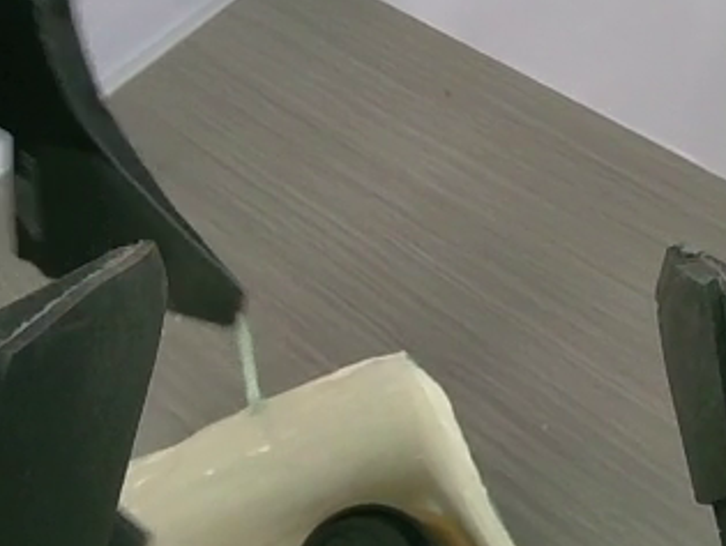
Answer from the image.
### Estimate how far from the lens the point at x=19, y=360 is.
roughly 105 millimetres

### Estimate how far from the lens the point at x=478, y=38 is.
roughly 821 millimetres

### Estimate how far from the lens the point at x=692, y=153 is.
roughly 724 millimetres

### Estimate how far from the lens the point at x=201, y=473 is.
roughly 404 millimetres

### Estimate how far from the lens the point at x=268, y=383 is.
roughly 687 millimetres

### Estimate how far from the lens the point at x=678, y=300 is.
roughly 143 millimetres

